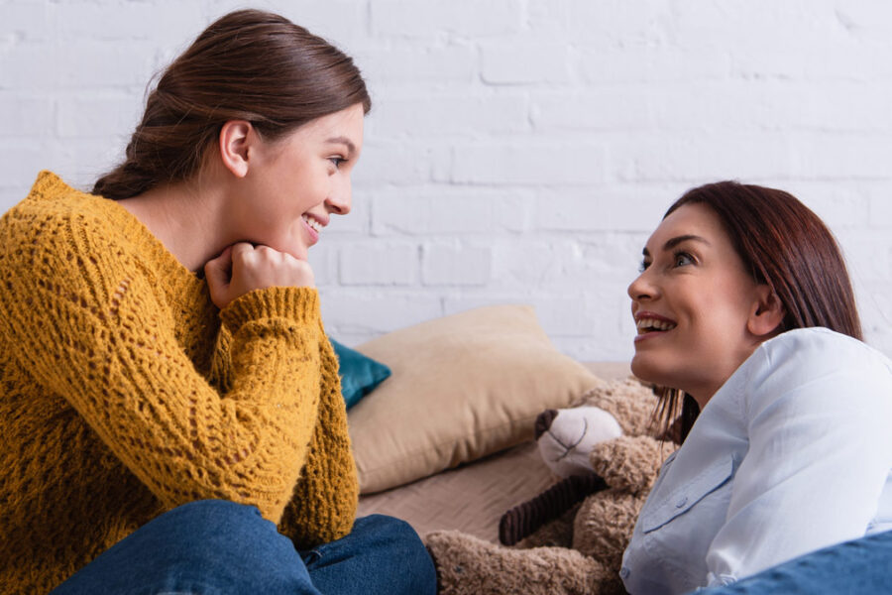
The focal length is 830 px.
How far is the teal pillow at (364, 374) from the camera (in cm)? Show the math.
Edges: (332, 338), (348, 409)
Real size ≈ 13.8 cm
Apparent size = √((348 - 332)² + (409 - 338)²) = 73 px
Distance = focal length · real size / apparent size = 830 · 13.8 / 73 = 156.9 cm
